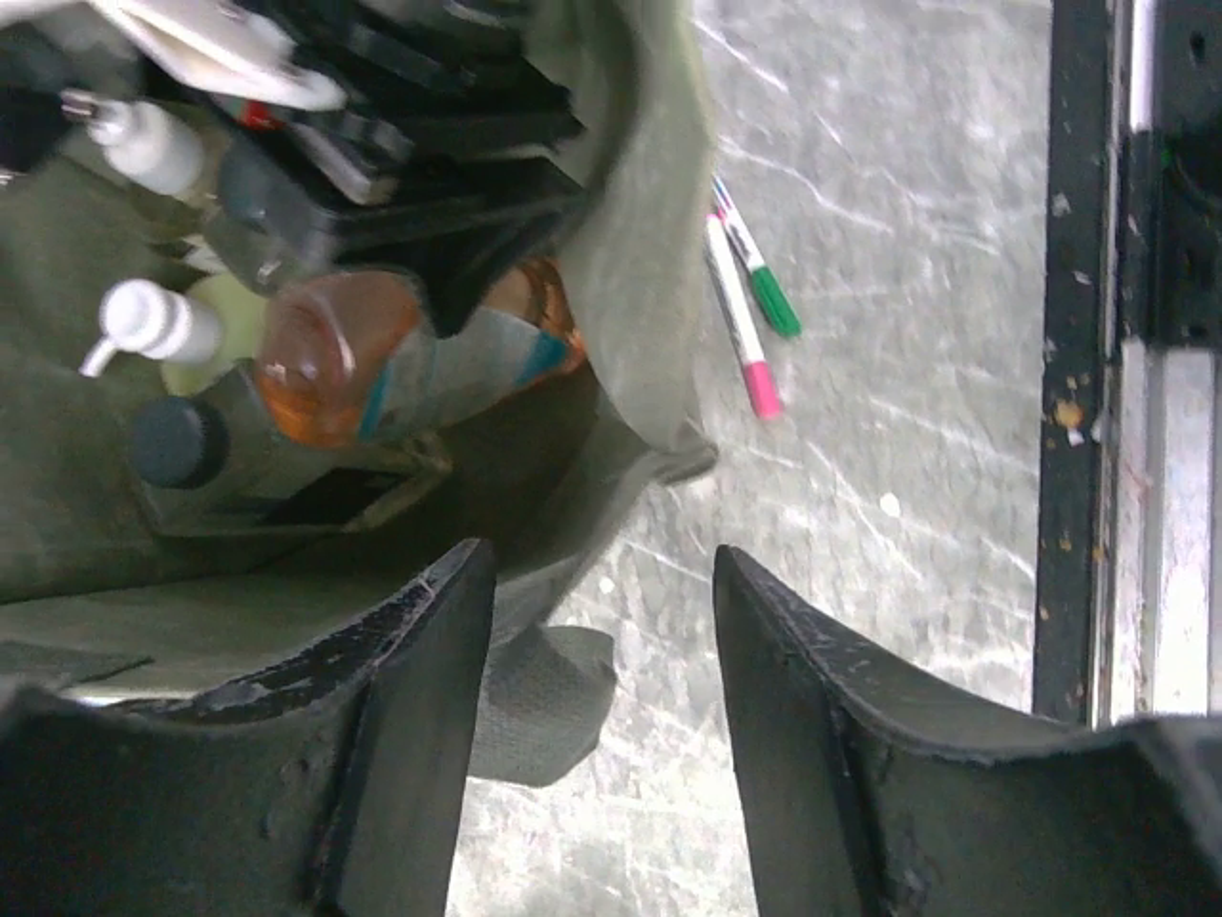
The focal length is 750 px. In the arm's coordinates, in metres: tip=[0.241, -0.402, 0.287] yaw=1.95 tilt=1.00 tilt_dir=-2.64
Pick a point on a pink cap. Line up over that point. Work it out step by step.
Pink cap: pixel (760, 390)
Where the gripper would land: (713, 556)
Offset right in the image ≈ 0.028 m
Offset up in the image ≈ 0.089 m
Image right, in the arm's axes = (cos(yaw), sin(yaw)) = (cos(1.95), sin(1.95)) = (-0.370, 0.929)
Image up, in the arm's axes = (-sin(yaw), cos(yaw)) = (-0.929, -0.370)
Move = offset right · image right + offset up · image up = 0.028 · (-0.370, 0.929) + 0.089 · (-0.929, -0.370) = (-0.093, -0.007) m
New position = tip + move = (0.241, -0.402) + (-0.093, -0.007) = (0.148, -0.409) m
Distance to move = √((-0.093)² + (-0.007)²) = 0.093 m
Lined up to begin with (within 0.02 m)? 0.093 ≥ 0.02, so no
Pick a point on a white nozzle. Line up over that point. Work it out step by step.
White nozzle: pixel (146, 319)
Where the gripper would land: (713, 556)
Offset right in the image ≈ -0.218 m
Offset up in the image ≈ 0.096 m
Image right, in the arm's axes = (cos(yaw), sin(yaw)) = (cos(1.95), sin(1.95)) = (-0.370, 0.929)
Image up, in the arm's axes = (-sin(yaw), cos(yaw)) = (-0.929, -0.370)
Move = offset right · image right + offset up · image up = -0.218 · (-0.370, 0.929) + 0.096 · (-0.929, -0.370) = (-0.009, -0.238) m
New position = tip + move = (0.241, -0.402) + (-0.009, -0.238) = (0.232, -0.640) m
Distance to move = √((-0.009)² + (-0.238)²) = 0.238 m
Lined up to begin with (within 0.02 m)? 0.238 ≥ 0.02, so no
